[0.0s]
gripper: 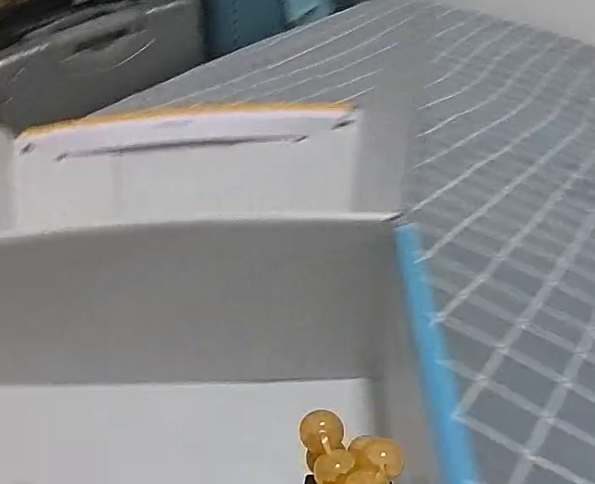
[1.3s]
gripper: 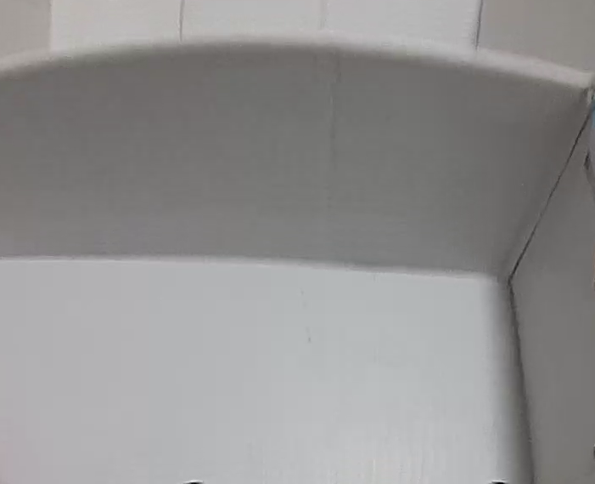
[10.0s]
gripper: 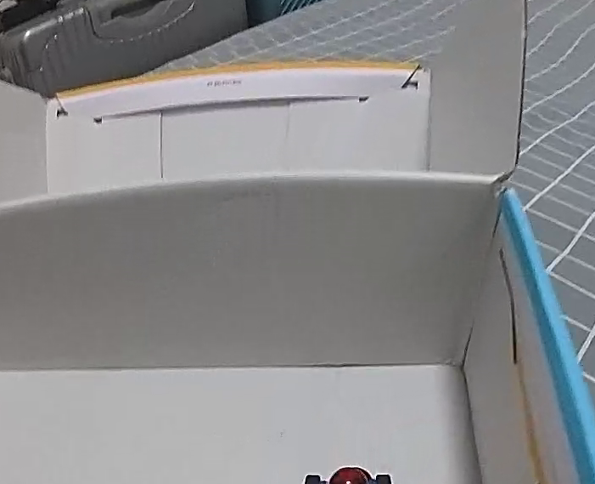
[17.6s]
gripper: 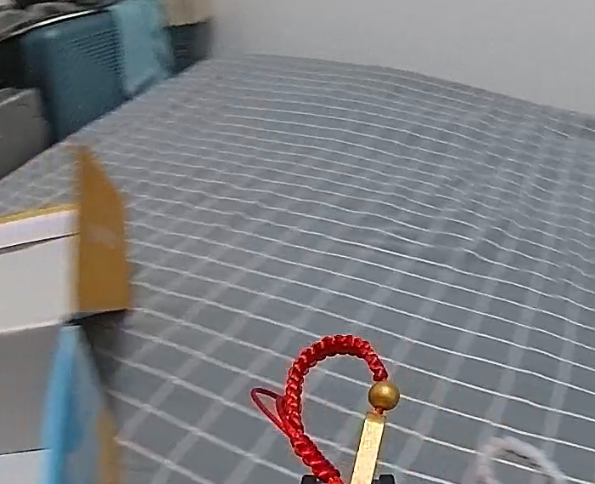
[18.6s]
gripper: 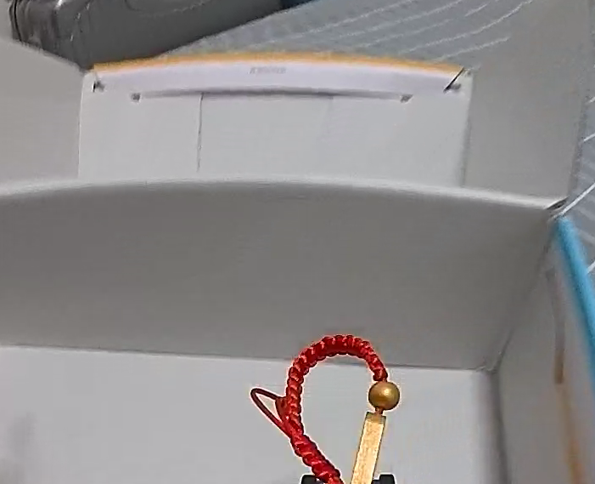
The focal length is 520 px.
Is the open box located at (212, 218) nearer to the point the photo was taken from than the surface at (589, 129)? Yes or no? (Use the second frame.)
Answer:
No
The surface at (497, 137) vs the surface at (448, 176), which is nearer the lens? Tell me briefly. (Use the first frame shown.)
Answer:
The surface at (448, 176) is closer.
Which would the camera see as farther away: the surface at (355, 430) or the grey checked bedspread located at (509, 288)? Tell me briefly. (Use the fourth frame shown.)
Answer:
I think the grey checked bedspread located at (509, 288).
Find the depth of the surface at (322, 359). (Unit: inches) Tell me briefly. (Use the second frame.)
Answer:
8.8 inches from the camera.
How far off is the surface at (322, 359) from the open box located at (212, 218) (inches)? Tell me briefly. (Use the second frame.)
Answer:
They're about 3.2 inches apart.
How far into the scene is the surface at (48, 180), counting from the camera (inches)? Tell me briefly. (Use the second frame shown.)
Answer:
The depth is 8.8 inches.
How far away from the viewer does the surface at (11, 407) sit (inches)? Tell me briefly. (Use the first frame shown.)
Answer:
Roughly 12.0 inches from the viewpoint.
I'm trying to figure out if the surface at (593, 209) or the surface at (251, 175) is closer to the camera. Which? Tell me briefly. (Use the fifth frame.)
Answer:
The surface at (251, 175) is nearer.
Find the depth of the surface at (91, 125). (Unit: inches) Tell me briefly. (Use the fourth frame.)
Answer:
Around 41.4 inches.
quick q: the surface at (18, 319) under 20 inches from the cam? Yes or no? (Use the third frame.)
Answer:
Yes
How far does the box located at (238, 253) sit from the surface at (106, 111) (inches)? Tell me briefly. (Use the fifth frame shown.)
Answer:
11.3 inches or so.
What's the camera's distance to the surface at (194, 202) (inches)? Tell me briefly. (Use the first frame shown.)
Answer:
I'd say 18.8 inches.
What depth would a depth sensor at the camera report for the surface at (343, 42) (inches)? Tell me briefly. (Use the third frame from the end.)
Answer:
I'd estimate 31.2 inches.
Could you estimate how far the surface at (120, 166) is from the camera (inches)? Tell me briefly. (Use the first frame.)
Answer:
Approximately 18.8 inches.
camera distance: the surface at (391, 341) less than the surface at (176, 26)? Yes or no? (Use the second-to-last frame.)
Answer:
Yes
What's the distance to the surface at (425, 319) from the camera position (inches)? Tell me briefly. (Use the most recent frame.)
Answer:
Approximately 10.0 inches.
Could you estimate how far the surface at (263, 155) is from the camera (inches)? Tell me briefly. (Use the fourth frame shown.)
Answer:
Close to 34.8 inches.
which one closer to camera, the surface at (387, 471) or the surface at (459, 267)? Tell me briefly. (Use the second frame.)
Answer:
The surface at (387, 471) sits closer.
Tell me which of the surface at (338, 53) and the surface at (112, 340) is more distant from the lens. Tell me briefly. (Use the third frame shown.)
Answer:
Looks like the surface at (338, 53).
